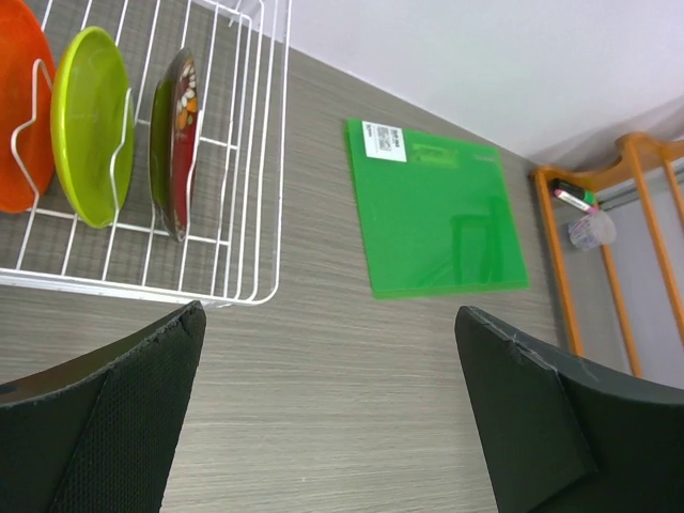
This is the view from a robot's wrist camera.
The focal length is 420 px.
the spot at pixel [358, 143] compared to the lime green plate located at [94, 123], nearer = The lime green plate located at [94, 123]
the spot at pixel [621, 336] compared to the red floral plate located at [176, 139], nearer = The red floral plate located at [176, 139]
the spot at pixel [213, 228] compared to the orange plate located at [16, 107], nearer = The orange plate located at [16, 107]
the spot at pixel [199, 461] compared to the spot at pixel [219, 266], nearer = The spot at pixel [199, 461]
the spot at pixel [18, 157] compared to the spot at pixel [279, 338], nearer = The spot at pixel [18, 157]
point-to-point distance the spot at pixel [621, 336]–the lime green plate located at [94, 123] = 86.6 centimeters
